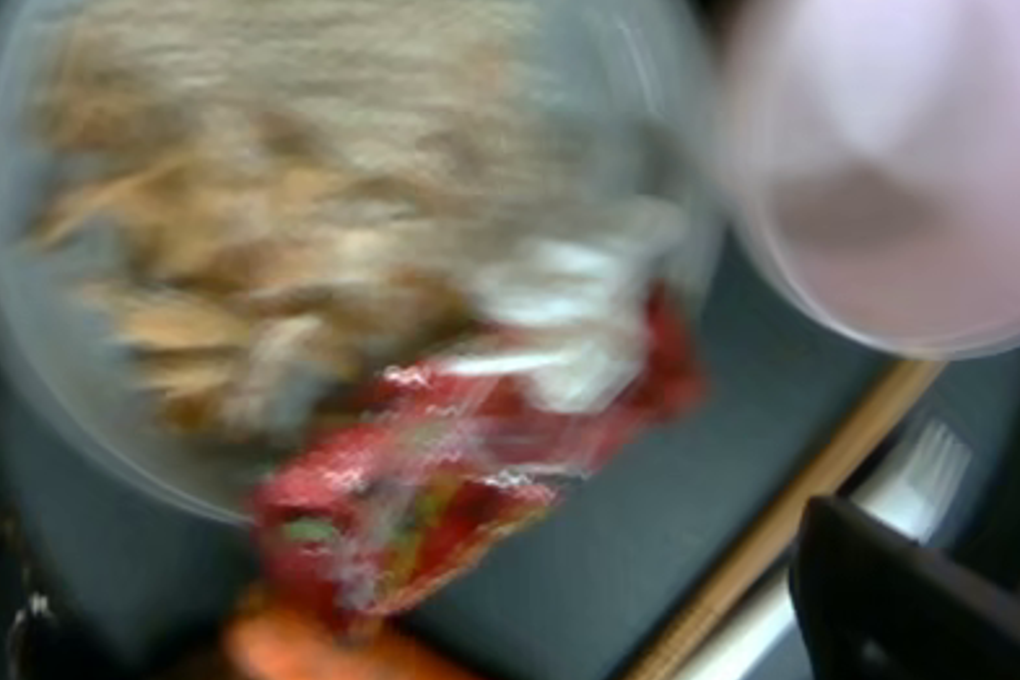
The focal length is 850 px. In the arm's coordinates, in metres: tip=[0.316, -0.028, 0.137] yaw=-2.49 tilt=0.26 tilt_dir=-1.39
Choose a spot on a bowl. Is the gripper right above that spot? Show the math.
Bowl: at (977, 76)
Going straight down, the gripper lands at: (353, 262)
Error right in the picture ≈ 0.181 m
Error up in the picture ≈ 0.049 m
Picture right, in the arm's axes = (cos(yaw), sin(yaw)) = (cos(-2.49), sin(-2.49)) = (-0.795, -0.606)
Picture up, in the arm's axes = (-sin(yaw), cos(yaw)) = (0.606, -0.795)
Move = error right × picture right + error up × picture up = 0.181 × (-0.795, -0.606) + 0.049 × (0.606, -0.795) = (-0.114, -0.149) m
Goal = tip + move = (0.316, -0.028) + (-0.114, -0.149) = (0.202, -0.177) m
Length of the move = √((-0.114)² + (-0.149)²) = 0.188 m
Lined up (within 0.02 m)? 0.188 ≥ 0.02, so no
